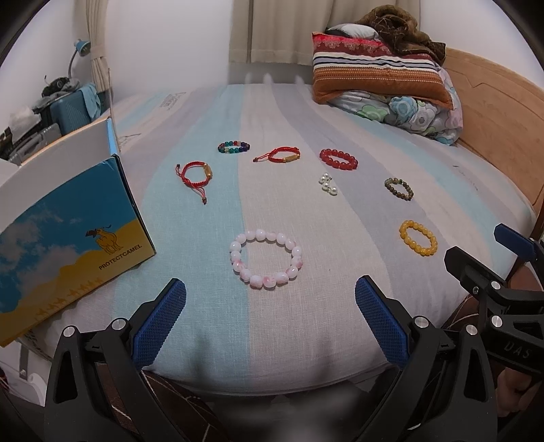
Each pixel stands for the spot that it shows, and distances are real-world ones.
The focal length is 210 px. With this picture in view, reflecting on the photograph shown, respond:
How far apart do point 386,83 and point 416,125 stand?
227mm

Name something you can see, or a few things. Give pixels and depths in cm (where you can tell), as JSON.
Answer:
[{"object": "pink bead bracelet", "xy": [265, 258]}, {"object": "striped bed", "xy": [272, 333], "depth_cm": 15.7}]

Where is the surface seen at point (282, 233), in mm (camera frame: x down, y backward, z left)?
(11, -235, -13)

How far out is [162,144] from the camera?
0.43 metres

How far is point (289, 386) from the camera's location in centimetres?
13.8

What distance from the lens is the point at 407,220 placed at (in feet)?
0.87

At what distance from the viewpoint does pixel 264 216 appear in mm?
253

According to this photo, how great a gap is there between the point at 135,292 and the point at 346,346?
20.5 centimetres

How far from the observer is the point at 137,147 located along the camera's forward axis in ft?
1.42

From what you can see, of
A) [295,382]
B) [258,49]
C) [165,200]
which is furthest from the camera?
[258,49]

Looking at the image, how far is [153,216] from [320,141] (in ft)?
1.28

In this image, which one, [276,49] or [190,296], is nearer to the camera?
[190,296]

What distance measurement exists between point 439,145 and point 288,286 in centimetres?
94.3

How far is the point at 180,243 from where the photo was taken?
0.707 ft

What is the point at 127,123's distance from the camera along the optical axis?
649mm

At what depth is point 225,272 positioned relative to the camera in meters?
0.20

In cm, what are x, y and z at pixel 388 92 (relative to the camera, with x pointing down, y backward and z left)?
(-57.5, -67.4, -51.3)

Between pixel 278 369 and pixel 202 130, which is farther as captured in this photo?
pixel 202 130
